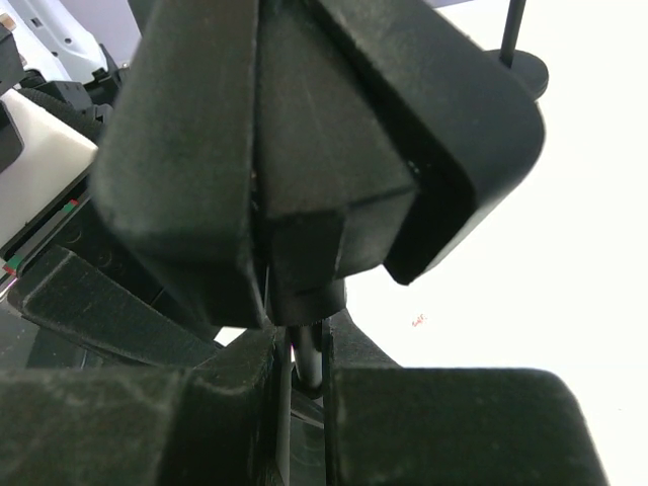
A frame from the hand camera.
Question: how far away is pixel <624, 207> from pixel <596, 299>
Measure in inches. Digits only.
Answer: 4.4

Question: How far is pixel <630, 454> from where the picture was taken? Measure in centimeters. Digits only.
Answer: 26.9

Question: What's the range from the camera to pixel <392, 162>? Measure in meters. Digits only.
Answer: 0.052

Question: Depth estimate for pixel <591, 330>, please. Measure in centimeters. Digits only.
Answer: 31.9

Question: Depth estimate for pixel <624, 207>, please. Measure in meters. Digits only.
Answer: 0.378

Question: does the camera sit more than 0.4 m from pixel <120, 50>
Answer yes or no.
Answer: yes

